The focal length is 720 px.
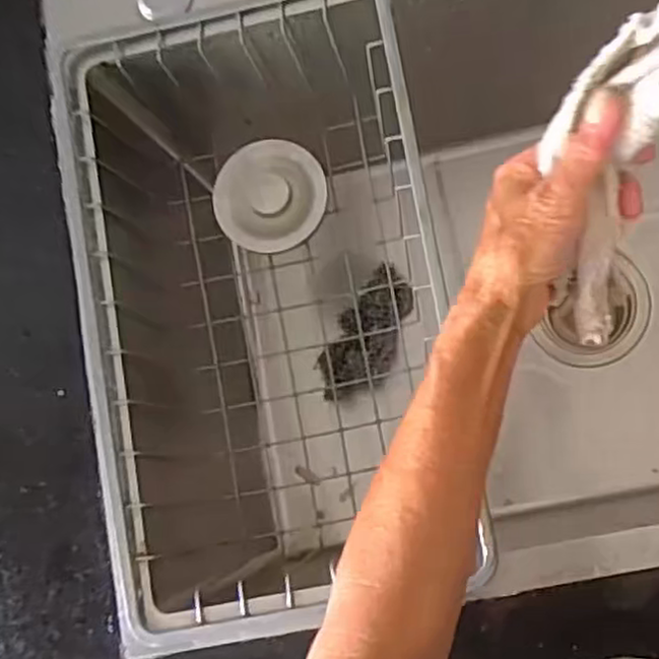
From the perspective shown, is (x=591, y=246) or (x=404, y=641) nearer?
(x=404, y=641)

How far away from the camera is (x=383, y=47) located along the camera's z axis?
468 mm

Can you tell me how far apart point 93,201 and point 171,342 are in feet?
0.339

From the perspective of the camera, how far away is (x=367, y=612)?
31.6 centimetres

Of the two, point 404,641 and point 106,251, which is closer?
point 404,641

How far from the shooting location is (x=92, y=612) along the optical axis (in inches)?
17.81

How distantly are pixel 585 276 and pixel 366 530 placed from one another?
0.552 ft

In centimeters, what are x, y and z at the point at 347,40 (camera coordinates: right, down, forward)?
(1.6, -18.9, 50.2)

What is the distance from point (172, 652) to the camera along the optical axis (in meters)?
0.436

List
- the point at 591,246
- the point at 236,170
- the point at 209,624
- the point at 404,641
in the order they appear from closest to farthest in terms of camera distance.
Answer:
1. the point at 404,641
2. the point at 591,246
3. the point at 209,624
4. the point at 236,170

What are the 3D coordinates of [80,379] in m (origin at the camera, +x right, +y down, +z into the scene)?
(-0.151, 0.033, 0.479)

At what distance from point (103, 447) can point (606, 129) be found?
1.125 ft

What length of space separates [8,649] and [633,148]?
1.519 feet

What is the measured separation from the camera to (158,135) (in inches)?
22.59

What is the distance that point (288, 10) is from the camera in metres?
0.490

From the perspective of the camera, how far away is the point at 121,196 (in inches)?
20.47

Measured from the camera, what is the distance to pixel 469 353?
34.2 cm

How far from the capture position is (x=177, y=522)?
54.6 cm

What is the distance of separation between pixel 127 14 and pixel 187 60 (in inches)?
1.78

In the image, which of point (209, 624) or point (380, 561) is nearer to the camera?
point (380, 561)

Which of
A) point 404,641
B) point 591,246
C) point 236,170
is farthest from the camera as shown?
point 236,170

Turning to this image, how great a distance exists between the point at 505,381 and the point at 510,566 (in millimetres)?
117

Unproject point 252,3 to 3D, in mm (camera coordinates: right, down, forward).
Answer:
(-44, -205, 496)
